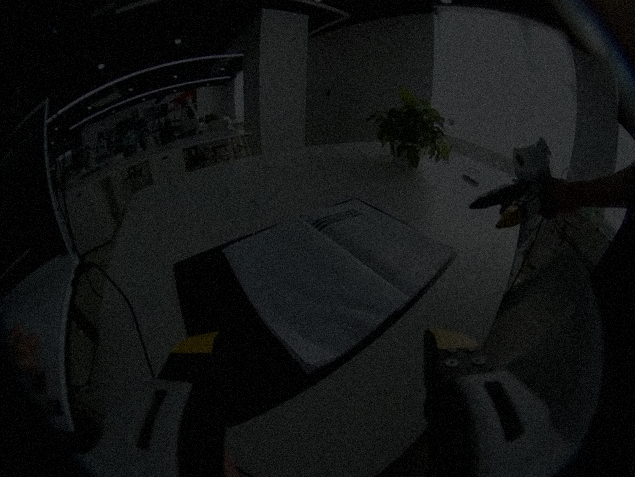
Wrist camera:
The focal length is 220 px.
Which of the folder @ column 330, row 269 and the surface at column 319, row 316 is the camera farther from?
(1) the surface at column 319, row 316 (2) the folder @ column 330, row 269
(2) the folder @ column 330, row 269

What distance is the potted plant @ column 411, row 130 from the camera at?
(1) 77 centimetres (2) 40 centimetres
(1) 77 centimetres

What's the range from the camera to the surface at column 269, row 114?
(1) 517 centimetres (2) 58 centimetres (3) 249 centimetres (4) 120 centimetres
(3) 249 centimetres

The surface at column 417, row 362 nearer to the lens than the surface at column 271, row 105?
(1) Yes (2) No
(1) Yes

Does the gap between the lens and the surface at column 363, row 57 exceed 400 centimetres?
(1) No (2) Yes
(1) No

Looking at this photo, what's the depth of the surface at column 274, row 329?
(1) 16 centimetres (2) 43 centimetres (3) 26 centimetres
(3) 26 centimetres

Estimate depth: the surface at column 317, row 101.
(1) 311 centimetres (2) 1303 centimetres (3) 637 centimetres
(1) 311 centimetres

